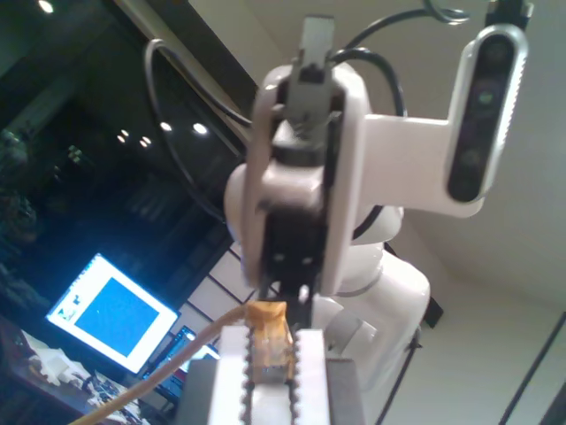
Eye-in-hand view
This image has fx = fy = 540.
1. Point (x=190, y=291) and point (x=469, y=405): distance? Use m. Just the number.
1.986
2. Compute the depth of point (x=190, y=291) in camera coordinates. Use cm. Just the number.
378.5
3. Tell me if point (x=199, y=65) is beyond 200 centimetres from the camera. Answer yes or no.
yes
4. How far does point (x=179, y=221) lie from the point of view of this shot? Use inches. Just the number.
144.6
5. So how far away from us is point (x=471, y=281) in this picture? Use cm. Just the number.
418.8
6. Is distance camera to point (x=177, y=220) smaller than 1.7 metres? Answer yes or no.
no
